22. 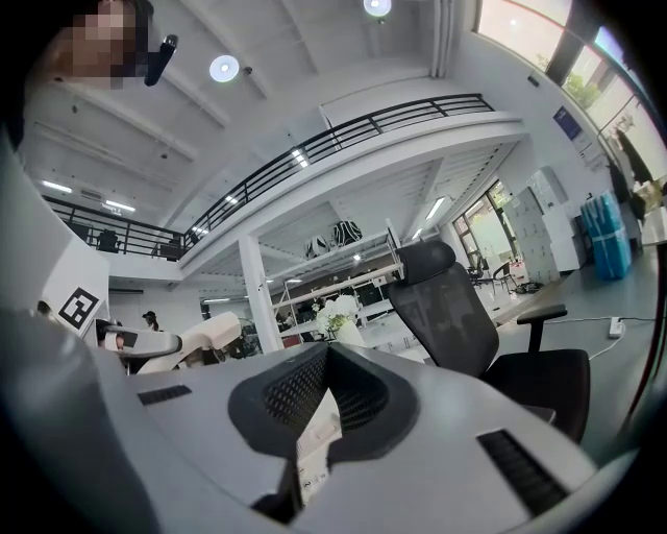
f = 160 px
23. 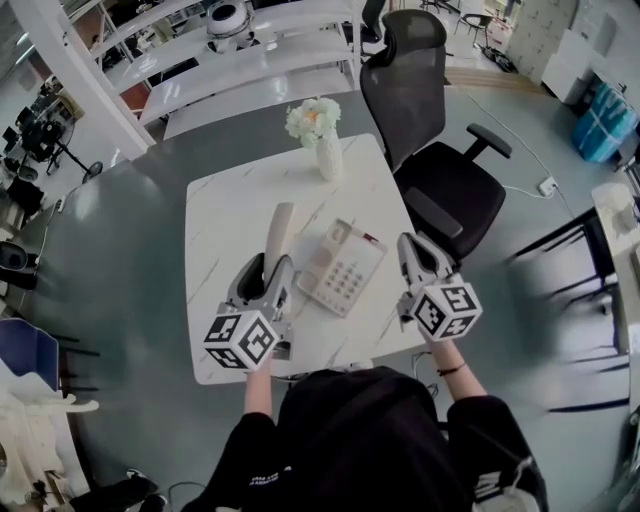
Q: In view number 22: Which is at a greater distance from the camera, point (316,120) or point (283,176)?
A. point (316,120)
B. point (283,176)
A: A
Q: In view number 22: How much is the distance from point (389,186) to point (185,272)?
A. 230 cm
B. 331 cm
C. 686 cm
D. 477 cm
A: D
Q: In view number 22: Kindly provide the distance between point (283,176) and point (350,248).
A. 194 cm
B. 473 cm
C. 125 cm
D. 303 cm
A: A
